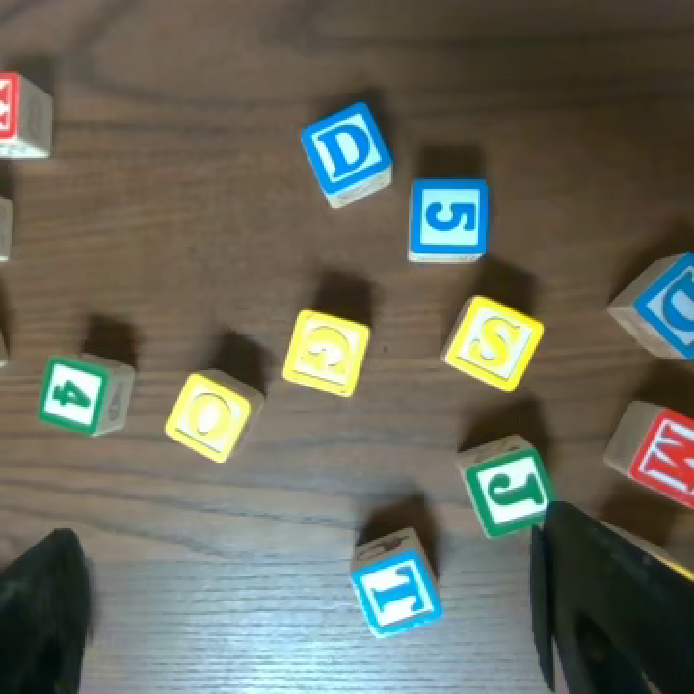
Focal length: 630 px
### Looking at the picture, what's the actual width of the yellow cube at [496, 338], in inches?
~1.2 in.

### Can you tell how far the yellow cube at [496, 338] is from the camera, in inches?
~9.8 in.

